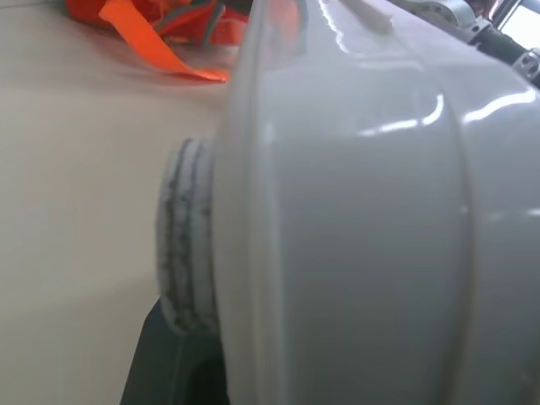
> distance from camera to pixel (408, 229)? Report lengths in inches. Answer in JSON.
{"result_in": 1.9}
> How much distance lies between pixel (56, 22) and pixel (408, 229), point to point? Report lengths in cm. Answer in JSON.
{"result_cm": 38.2}
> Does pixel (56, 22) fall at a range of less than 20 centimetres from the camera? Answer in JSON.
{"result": false}
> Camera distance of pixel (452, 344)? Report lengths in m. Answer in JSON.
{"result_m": 0.050}
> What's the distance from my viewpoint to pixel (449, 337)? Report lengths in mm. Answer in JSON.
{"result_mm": 50}
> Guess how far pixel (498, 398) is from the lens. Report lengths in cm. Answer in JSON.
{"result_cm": 5.2}
